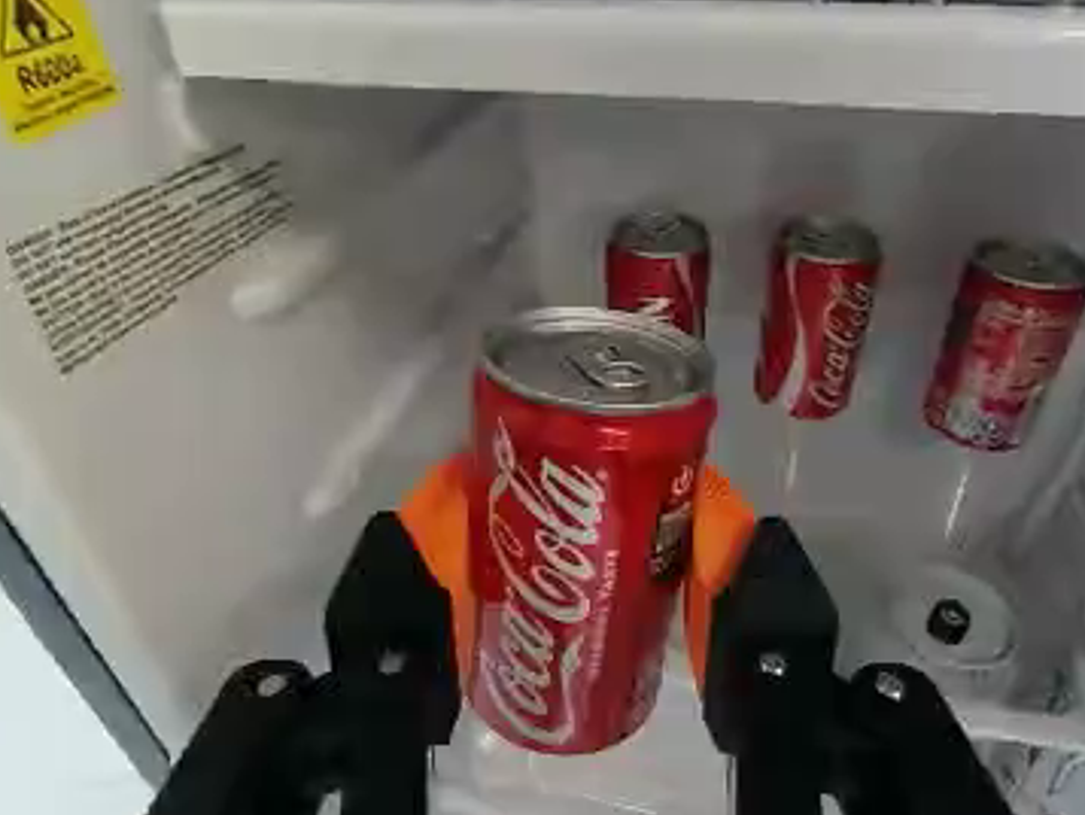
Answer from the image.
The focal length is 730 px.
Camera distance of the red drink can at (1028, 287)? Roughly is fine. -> Relative to the camera, the red drink can at (1028, 287) sits at a depth of 34 cm.
